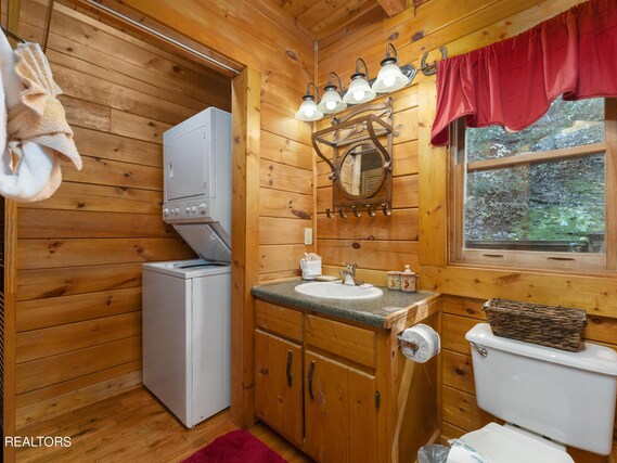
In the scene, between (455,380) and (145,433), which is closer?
(455,380)

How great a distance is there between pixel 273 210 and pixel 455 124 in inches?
44.5

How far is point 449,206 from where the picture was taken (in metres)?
1.48

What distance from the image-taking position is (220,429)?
1.71m

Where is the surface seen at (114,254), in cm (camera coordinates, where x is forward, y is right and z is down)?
(215, -137, 16)

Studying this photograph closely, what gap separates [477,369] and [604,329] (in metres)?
0.49

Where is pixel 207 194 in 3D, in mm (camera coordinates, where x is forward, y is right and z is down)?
(1817, -607, -224)

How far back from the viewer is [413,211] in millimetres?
1598

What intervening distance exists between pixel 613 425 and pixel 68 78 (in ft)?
10.6

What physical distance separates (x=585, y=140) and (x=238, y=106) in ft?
5.58

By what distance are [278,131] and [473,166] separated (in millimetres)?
1157

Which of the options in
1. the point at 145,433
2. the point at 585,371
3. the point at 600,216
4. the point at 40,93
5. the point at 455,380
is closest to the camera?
the point at 40,93

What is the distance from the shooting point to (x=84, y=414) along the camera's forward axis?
1910 mm

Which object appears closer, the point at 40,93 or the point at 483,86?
the point at 40,93

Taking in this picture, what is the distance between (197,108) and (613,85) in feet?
8.66

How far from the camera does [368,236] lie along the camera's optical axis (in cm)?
180

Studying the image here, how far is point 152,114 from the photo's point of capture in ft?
7.64

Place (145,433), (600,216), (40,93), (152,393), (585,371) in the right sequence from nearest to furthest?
(40,93)
(585,371)
(600,216)
(145,433)
(152,393)

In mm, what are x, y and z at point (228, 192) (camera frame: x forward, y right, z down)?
(1865, -496, -244)

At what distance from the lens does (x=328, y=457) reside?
1321 mm

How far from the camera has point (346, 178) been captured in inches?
73.6

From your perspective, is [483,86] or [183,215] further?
[183,215]

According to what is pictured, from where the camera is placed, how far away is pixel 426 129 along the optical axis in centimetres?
152
